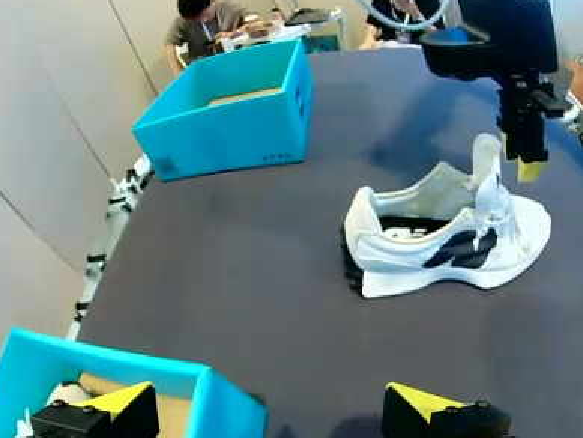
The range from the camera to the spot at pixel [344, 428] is 260 millimeters.
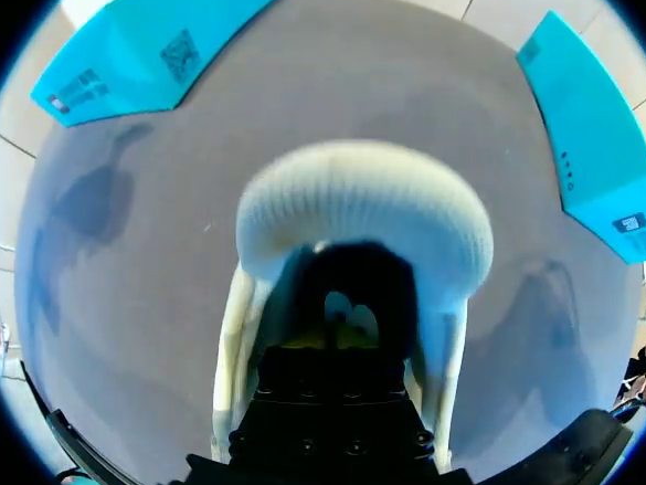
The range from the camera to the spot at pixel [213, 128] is 157 millimeters.
